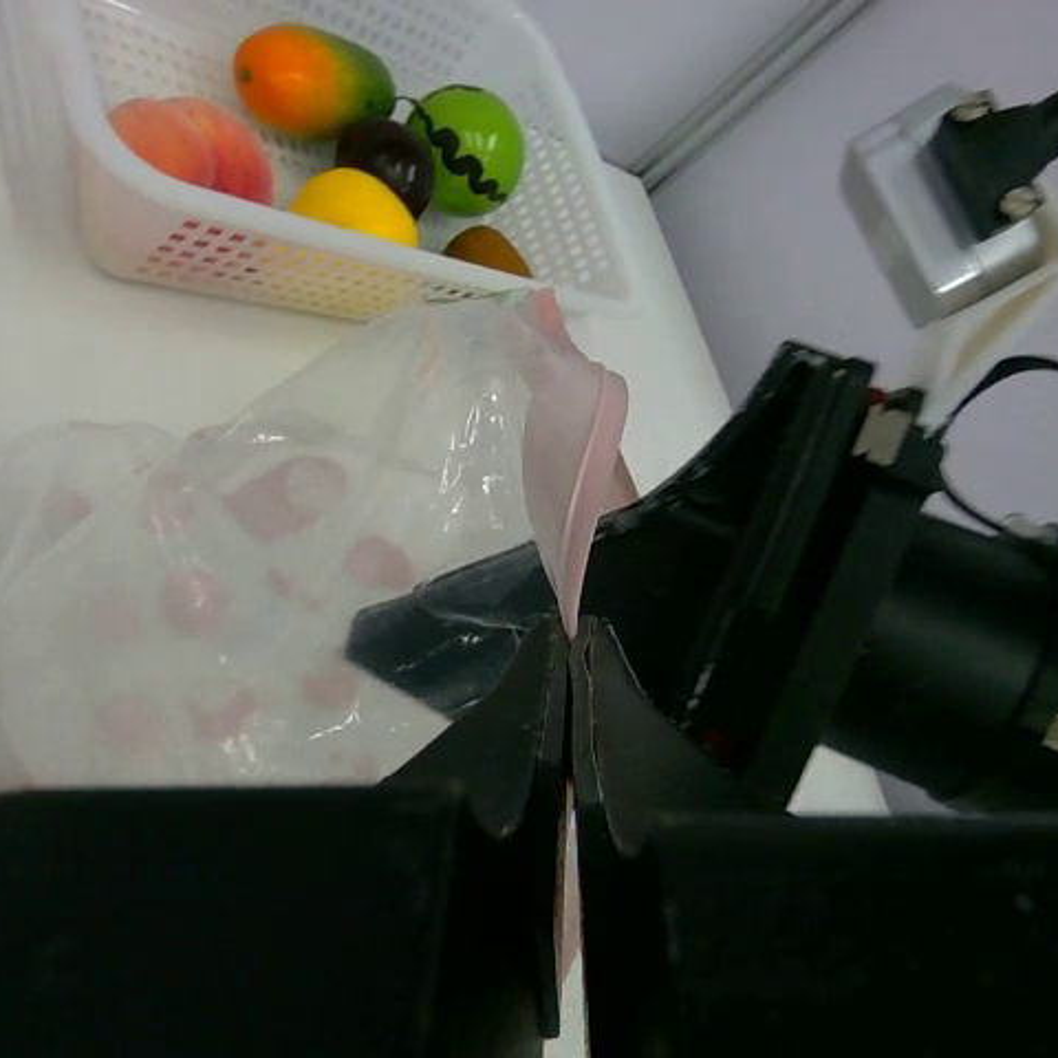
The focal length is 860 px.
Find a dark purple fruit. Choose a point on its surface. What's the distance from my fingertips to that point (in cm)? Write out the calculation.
Where the fingertips would meet: pixel (570, 641), depth ~ 14.9 cm
Dark purple fruit: pixel (384, 148), depth ~ 50.7 cm
Forward = object depth - fingertip depth = 50.7 - 14.9 = 35.8 cm
Right of the fingertips ~ -10.7 cm
Down from the fingertips ~ -24.5 cm
Straight-line distance = sqrt(forward**2 + right**2 + down**2) = sqrt(35.8**2 + (-10.7)**2 + (-24.5)**2) = 44.7 cm
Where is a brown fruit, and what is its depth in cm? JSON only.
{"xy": [477, 243], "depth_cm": 55.7}
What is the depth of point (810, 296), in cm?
79.8
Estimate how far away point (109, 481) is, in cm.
35.7
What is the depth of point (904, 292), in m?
0.170
